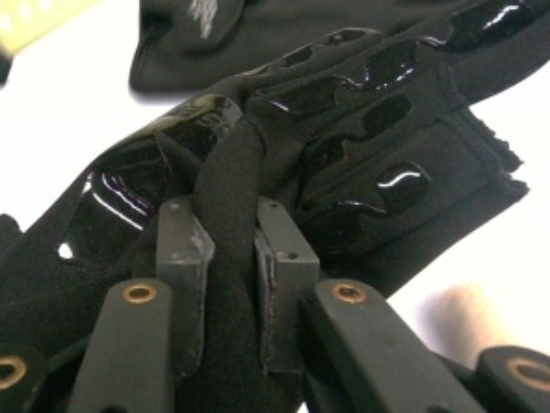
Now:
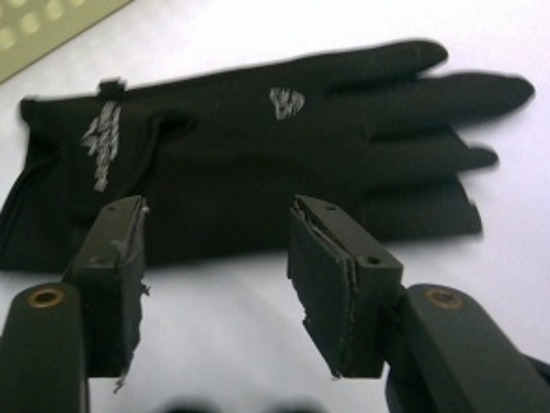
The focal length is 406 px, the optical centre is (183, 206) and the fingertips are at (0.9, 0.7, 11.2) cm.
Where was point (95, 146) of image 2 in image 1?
[198, 14]
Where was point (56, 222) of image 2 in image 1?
[173, 57]
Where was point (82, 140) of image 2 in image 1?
[187, 12]
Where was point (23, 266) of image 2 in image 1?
[154, 89]
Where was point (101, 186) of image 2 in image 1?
[206, 34]
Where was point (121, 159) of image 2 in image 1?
[220, 14]
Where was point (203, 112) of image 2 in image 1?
out of view
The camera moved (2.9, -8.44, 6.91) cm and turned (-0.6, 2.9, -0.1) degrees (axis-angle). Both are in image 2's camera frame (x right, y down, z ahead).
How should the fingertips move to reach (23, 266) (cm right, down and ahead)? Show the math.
In image 1: (154, 89)
Lens distortion: small
Corrected for the turn = (154, 89) rotated by (0.6, -2.9, 0.1) degrees = (133, 84)
Disparity in y = 84 - 266 = -182 px
Pixels from centre = 84 - 206 = -122 px
Depth = (focal length * move down - pixels from centre * move ahead) / disparity = (406 * (-8.44) - (-122) * 6.91) / (-182) = (-3426.64 - (-843.02)) / (-182) = -2583.62 / (-182) = 14.2 cm
Right of the camera = (x - centre x) * depth / focal length = (23 - 183) * 14.2 / 406 = -5.6 cm
Down from the camera = (y - centre y) * depth / focal length = (266 - 206) * 14.2 / 406 = 2.1 cm
From the fingertips = (right, down, depth) - fingertips = (-5.6, 2.1, 14.2) - (0.9, 0.7, 11.2) = (-6.5, 1.4, 3.0) cm
Between the fingers? no
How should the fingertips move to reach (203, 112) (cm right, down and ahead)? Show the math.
In image 1: out of view, so can't triangulate
Depth: about 17.2 cm
Right of the camera = (x - centre x) * depth / focal length = (203 - 183) * 17.2 / 406 = 0.8 cm
Down from the camera = (y - centre y) * depth / focal length = (112 - 206) * 17.2 / 406 = -4.0 cm
From the fingertips = (right, down, depth) - fingertips = (0.8, -4.0, 17.2) - (0.9, 0.7, 11.2) = (-0.1, -4.7, 6.0) cm
Between the fingers? no
